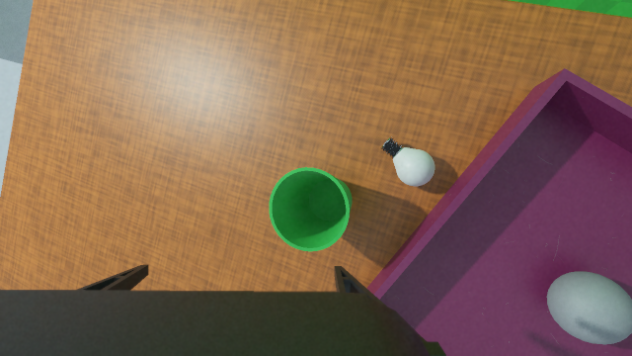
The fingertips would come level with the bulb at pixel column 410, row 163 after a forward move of 0.16 m.
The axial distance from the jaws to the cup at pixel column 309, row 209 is 0.21 m.
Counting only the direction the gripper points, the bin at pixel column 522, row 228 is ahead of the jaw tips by 0.16 m.
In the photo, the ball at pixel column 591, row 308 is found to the right of the gripper.
